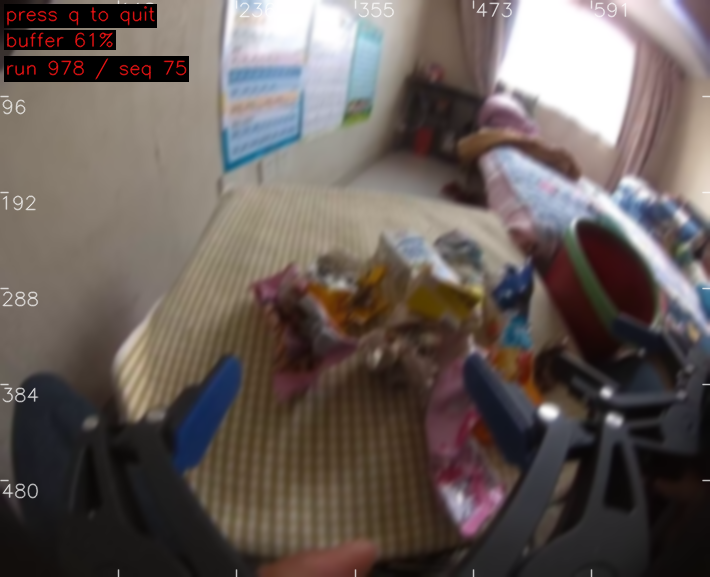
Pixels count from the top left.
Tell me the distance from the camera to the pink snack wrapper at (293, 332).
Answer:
About 20.8 centimeters from the camera.
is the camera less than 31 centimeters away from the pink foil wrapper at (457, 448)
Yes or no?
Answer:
Yes
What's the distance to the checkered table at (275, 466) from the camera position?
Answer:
The camera is 16.8 centimeters from the checkered table at (275, 466).
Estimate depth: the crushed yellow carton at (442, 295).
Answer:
Somewhere near 23.5 centimeters.
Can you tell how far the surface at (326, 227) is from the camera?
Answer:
Approximately 40.6 centimeters.
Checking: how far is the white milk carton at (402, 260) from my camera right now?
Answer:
Maybe 31.1 centimeters.
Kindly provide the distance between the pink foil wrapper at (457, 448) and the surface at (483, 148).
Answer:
Roughly 151.7 centimeters.
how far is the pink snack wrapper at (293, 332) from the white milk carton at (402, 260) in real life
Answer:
Looks like 15.9 centimeters.
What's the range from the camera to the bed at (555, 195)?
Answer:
Approximately 66.8 centimeters.
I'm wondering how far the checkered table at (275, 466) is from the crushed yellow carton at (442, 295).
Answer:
Estimated: 20.2 centimeters.
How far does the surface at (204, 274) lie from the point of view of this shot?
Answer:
I'd estimate 30.2 centimeters.
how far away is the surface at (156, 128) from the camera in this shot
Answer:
It's about 38.8 centimeters away.
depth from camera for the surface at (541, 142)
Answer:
It's 114.7 centimeters away.
